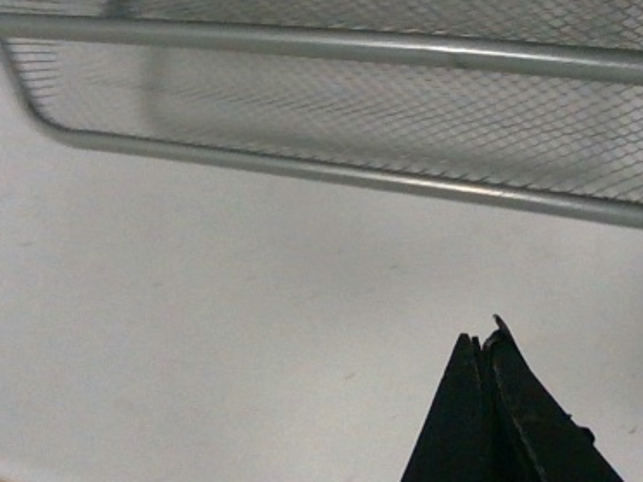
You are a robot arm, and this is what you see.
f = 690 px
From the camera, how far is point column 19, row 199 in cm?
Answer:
30.5 cm.
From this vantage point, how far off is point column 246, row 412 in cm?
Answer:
24.6 cm.
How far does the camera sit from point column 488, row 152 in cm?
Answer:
23.3 cm.
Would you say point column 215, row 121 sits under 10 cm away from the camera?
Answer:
No.
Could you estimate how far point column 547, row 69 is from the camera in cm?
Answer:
14.4 cm.
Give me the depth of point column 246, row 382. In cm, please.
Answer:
24.8 cm.
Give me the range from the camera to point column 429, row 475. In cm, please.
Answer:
7.2 cm.
